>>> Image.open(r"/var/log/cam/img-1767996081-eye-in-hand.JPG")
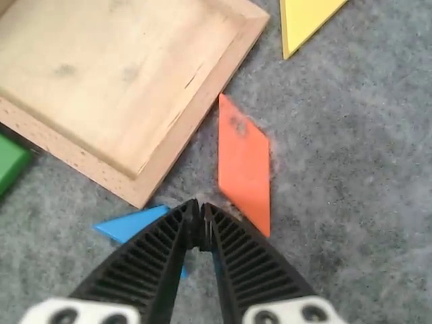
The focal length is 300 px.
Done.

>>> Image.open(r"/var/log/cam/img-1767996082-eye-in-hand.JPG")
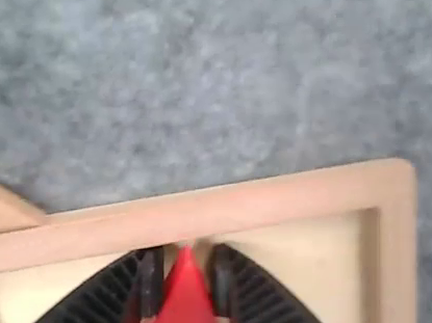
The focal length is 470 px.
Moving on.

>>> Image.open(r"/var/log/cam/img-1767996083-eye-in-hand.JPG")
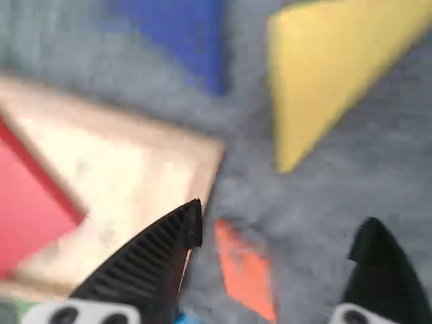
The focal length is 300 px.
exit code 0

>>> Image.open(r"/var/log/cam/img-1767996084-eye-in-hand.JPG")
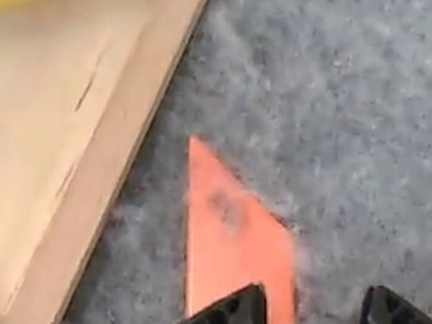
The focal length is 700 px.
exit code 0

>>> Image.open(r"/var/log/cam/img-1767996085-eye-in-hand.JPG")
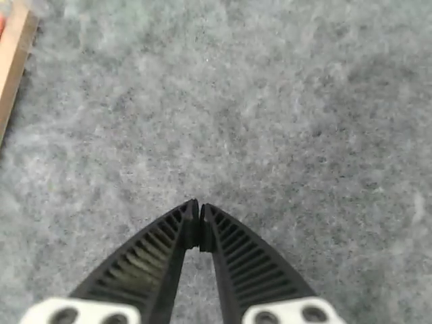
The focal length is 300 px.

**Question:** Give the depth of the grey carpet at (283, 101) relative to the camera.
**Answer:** 150 millimetres

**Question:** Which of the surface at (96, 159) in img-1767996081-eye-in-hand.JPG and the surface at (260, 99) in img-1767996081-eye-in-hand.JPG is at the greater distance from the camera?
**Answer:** the surface at (260, 99) in img-1767996081-eye-in-hand.JPG

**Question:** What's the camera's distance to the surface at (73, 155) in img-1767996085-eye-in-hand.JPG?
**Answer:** 145 millimetres

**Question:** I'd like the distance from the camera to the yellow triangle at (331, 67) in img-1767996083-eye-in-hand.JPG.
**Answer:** 126 millimetres

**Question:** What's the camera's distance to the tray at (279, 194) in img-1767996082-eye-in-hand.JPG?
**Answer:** 117 millimetres

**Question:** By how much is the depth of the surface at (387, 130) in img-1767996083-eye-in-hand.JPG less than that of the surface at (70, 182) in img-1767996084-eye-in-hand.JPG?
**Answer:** 23 millimetres

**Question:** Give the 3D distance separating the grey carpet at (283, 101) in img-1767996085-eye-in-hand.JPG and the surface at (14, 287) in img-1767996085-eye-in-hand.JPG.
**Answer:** 151 millimetres

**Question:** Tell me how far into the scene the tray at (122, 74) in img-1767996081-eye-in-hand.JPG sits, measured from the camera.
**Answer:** 155 millimetres

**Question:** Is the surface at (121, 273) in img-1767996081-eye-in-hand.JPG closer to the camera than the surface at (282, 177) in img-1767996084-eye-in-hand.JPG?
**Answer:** yes

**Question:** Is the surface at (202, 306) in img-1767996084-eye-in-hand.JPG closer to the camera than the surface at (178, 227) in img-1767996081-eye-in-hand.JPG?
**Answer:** no

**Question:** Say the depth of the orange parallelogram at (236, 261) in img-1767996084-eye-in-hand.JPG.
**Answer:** 161 millimetres

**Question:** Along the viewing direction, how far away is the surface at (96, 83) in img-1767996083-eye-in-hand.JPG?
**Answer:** 140 millimetres

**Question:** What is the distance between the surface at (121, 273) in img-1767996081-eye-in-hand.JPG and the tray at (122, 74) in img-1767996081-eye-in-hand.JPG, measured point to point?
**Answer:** 104 millimetres

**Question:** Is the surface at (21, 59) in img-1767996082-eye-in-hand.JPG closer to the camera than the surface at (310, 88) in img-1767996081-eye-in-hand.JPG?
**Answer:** yes

